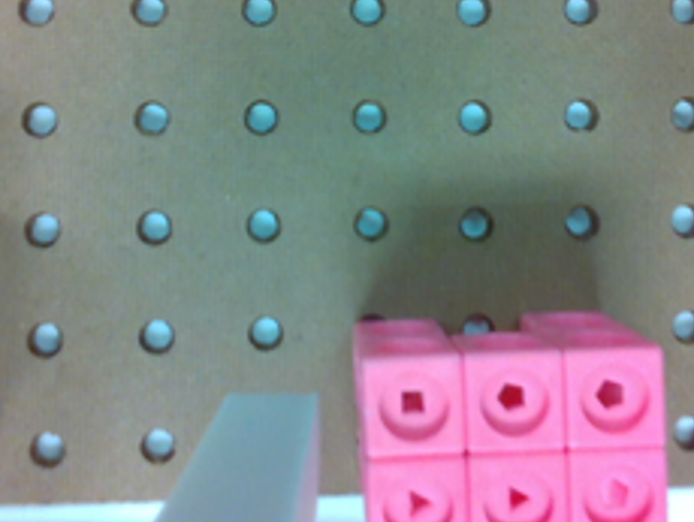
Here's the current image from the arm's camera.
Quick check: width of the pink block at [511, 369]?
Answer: 0.019 m.
